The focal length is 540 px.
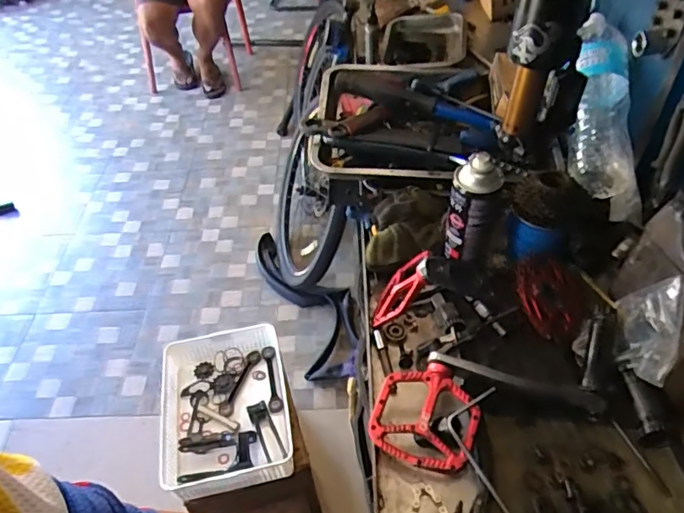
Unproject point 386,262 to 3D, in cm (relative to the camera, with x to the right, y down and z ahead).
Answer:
(6.3, 0.9, 77.0)

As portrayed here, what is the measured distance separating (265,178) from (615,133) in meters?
1.788

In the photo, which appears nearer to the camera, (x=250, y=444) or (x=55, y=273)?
(x=250, y=444)

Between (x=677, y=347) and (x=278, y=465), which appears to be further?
(x=278, y=465)

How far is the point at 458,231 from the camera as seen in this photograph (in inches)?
29.10

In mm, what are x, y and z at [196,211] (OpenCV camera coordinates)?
(-597, -186, 2217)

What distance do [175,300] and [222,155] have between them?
33.91 inches

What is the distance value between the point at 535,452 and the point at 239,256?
5.272 ft

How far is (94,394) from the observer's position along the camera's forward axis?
5.463ft

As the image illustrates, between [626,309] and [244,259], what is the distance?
157.1 centimetres

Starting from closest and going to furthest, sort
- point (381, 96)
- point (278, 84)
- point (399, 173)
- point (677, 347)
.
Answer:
point (677, 347)
point (399, 173)
point (381, 96)
point (278, 84)

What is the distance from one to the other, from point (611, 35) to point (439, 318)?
56.2cm

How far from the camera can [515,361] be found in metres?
0.701

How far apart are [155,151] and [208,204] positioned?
1.616 ft

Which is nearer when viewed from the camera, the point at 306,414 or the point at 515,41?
the point at 515,41

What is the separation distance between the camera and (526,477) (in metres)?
0.577

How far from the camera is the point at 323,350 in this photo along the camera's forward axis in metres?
1.742

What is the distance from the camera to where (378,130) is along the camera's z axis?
878 millimetres

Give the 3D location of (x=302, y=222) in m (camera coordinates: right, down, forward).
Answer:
(-0.150, -0.131, 2.059)

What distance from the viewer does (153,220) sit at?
2220 mm

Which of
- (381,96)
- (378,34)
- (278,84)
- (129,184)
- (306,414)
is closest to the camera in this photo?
(381,96)

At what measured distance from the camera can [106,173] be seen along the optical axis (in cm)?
247.0

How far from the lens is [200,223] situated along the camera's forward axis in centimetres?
219.5
